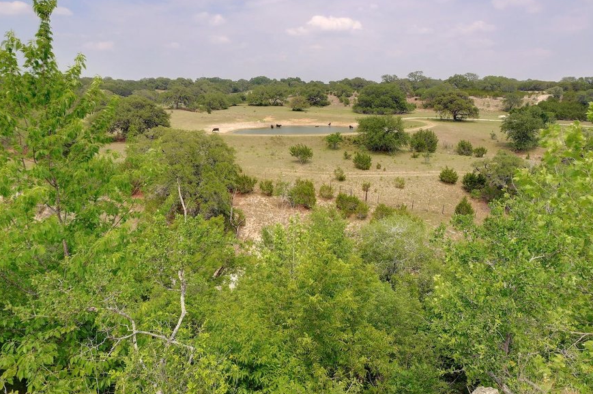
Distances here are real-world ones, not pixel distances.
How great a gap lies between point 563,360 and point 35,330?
31.6ft

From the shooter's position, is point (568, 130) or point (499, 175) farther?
point (499, 175)

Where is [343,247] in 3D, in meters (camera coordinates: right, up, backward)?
(2.39, -2.45, -16.20)

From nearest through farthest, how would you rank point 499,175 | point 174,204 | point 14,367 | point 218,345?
point 14,367 < point 218,345 < point 174,204 < point 499,175

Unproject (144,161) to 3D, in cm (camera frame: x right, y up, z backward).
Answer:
(-384, 93, -873)

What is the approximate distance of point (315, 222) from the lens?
17651mm

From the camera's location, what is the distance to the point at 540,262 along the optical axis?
6872 mm

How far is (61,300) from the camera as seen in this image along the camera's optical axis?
6.41 metres

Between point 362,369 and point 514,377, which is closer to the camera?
point 514,377

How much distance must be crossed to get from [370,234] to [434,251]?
154 inches

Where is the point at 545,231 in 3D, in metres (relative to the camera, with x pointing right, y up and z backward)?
(5.43, -0.74, -6.81)

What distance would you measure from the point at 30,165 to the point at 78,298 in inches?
142

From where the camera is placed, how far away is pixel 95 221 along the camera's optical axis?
8308mm

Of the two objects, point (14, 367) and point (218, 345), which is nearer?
point (14, 367)

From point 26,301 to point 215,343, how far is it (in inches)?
159

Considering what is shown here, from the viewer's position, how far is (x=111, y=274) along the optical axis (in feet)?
24.9

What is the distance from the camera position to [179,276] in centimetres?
805

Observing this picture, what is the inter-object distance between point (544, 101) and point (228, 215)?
261ft

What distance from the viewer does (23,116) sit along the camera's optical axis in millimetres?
7331

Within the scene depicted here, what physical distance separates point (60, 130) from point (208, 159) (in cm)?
2056

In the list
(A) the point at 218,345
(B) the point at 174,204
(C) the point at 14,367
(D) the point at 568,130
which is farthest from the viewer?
(B) the point at 174,204

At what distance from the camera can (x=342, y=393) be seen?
22.0ft

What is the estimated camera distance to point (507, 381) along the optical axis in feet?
17.7
